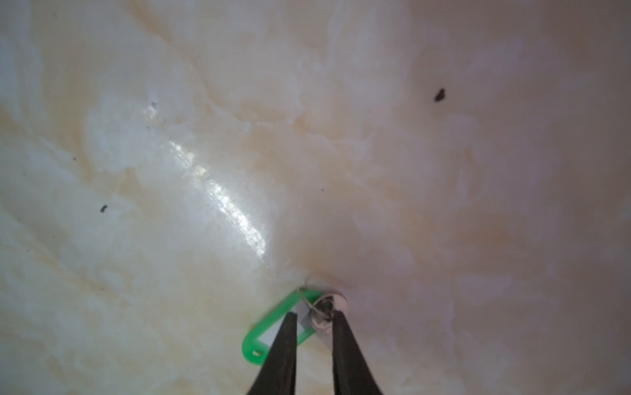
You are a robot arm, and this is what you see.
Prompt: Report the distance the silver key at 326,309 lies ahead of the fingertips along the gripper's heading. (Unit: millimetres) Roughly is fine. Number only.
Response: 7

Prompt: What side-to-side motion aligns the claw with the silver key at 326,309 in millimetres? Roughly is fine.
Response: right by 7

